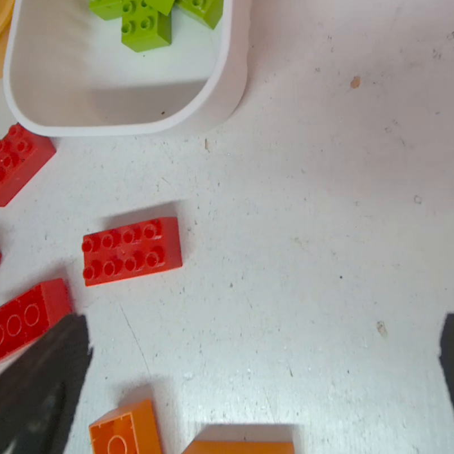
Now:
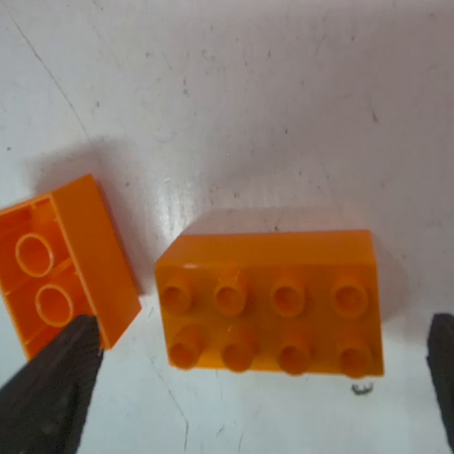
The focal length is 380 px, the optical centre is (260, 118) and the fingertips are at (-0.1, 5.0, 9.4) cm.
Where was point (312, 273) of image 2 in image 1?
out of view
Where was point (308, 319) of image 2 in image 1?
out of view
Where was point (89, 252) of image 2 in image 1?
[145, 449]
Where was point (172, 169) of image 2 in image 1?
[191, 396]
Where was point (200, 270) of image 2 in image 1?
out of view
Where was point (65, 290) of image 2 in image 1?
out of view
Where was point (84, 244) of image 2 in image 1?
[144, 445]
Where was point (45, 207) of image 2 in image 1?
[127, 419]
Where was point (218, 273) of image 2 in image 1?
out of view
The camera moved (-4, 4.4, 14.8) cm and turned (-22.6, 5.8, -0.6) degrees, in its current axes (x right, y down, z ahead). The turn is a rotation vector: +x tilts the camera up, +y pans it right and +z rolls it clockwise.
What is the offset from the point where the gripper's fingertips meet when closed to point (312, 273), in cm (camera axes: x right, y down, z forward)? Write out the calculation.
Same point in image 1: out of view, so can't triangulate
Depth: about 10.1 cm
Right of the camera: about 1.4 cm
Down from the camera: about 3.9 cm
From the fingertips = (right, down, depth) - fingertips = (1.4, 3.9, 10.1) - (-0.1, 5.0, 9.4) = (1.5, -1.1, 0.7) cm
Is that point where the fingertips would close? maybe
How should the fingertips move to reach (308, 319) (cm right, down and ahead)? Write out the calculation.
Same point in image 1: out of view, so can't triangulate
Depth: about 10.3 cm
Right of the camera: about 1.3 cm
Down from the camera: about 5.1 cm
From the fingertips = (right, down, depth) - fingertips = (1.3, 5.1, 10.3) - (-0.1, 5.0, 9.4) = (1.4, 0.1, 0.9) cm
Is that point where the fingertips would close? maybe
